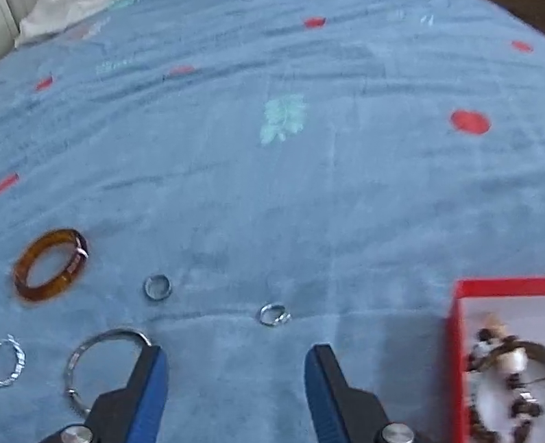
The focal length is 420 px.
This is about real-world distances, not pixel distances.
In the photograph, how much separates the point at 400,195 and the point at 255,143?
159 mm

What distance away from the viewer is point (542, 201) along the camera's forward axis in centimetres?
30.0

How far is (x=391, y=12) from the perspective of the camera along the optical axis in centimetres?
68.8

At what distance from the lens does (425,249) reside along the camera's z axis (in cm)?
28.8

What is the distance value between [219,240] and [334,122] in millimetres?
191

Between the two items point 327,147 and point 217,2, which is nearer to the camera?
point 327,147

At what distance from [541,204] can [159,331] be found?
1.029 feet

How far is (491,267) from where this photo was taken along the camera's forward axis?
0.878 ft

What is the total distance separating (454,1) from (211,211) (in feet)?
2.48

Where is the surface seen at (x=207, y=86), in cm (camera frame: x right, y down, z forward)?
(-8.5, -18.3, 54.2)

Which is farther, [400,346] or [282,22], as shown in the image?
[282,22]

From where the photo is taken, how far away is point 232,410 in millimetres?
223

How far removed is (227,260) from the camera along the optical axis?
1.012 ft

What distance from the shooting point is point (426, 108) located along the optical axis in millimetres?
432

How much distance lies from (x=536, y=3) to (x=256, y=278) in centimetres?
154.5

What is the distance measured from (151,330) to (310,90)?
342 millimetres

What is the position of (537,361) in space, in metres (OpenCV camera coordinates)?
(0.164, 0.081, 0.210)

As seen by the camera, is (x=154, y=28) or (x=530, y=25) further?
(x=530, y=25)

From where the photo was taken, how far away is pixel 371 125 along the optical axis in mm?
418

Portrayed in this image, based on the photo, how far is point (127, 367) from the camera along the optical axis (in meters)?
0.26

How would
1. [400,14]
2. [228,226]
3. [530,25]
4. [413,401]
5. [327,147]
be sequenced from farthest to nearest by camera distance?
[530,25], [400,14], [327,147], [228,226], [413,401]

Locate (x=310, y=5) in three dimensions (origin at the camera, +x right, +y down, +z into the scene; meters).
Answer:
(0.083, -0.430, 0.762)

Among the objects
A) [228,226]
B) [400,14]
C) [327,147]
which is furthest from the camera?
[400,14]
